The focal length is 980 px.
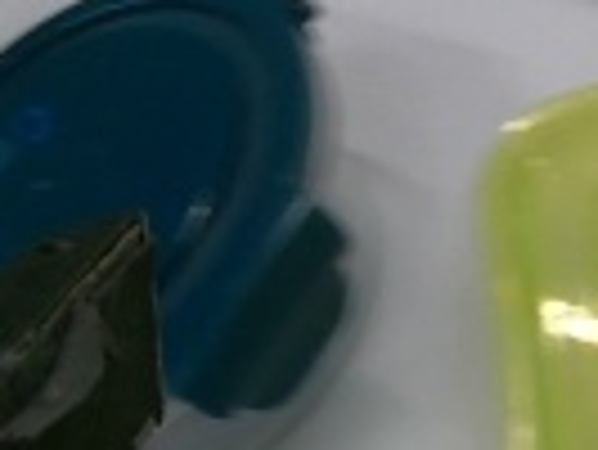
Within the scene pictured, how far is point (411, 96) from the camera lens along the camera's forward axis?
0.314 m

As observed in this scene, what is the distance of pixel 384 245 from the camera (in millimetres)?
286

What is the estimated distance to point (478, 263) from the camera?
26.6 cm

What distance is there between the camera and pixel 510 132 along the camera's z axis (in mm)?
214

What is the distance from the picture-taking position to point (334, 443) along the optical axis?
0.258 m

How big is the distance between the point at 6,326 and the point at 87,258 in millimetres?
13

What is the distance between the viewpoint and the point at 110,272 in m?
0.091

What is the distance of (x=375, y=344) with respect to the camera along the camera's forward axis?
0.881 feet

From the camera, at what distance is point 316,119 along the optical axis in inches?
8.90

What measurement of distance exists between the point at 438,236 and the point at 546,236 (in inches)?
3.08

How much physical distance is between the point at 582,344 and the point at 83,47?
170mm

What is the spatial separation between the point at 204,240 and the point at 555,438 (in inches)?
3.46

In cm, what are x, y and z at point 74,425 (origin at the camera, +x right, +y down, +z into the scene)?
(-1.7, 1.6, 8.0)

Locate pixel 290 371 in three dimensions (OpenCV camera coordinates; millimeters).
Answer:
(-1, 33, 224)

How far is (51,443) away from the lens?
77 mm

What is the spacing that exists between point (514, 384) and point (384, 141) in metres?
0.141

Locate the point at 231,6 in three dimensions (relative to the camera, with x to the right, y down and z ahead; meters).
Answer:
(-0.017, -0.057, 0.260)

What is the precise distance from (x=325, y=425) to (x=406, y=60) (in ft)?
0.417
